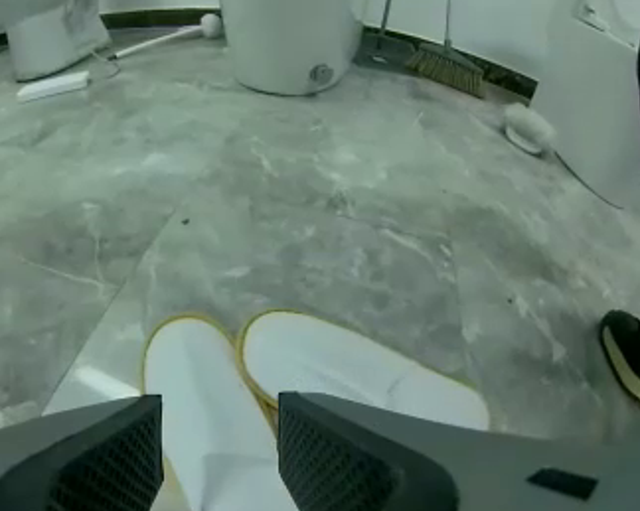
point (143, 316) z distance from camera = 27.0 centimeters
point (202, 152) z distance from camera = 47.1 centimeters
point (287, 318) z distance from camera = 29.0 centimeters
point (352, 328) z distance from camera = 33.0 centimeters
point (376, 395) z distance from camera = 26.7 centimeters
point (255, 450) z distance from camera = 21.0 centimeters
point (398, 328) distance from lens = 34.5 centimeters
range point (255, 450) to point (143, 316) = 17.6 centimeters
